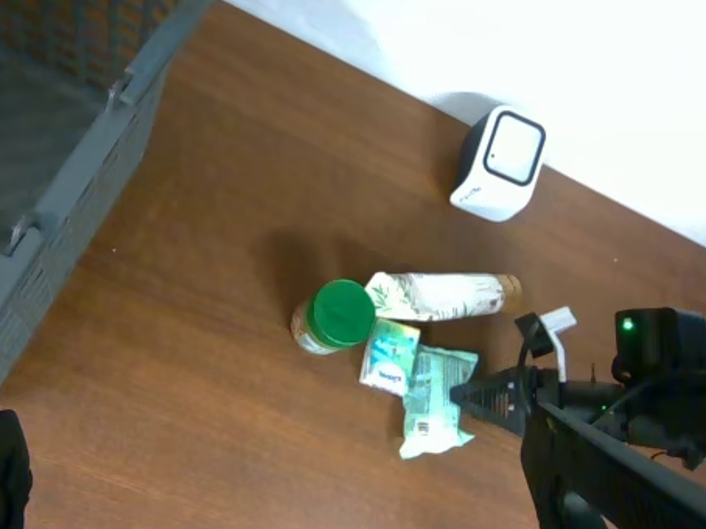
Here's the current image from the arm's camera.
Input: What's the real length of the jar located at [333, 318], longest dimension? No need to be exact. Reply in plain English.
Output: It's 0.09 m long.
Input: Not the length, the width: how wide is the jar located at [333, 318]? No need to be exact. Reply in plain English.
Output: Approximately 0.06 m.
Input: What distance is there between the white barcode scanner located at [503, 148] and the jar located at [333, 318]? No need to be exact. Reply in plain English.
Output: Around 0.34 m.
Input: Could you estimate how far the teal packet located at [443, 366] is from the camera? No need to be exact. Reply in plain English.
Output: The depth is 0.56 m.
